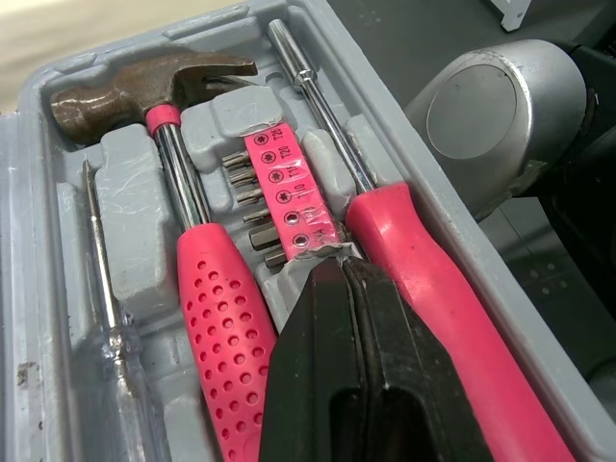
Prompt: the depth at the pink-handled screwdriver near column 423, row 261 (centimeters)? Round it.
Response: 9

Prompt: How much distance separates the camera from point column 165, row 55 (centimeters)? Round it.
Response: 14

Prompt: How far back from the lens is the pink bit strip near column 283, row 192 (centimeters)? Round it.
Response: 11

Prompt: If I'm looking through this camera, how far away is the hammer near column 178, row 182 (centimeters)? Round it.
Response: 12

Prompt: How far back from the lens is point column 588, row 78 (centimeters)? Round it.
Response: 20

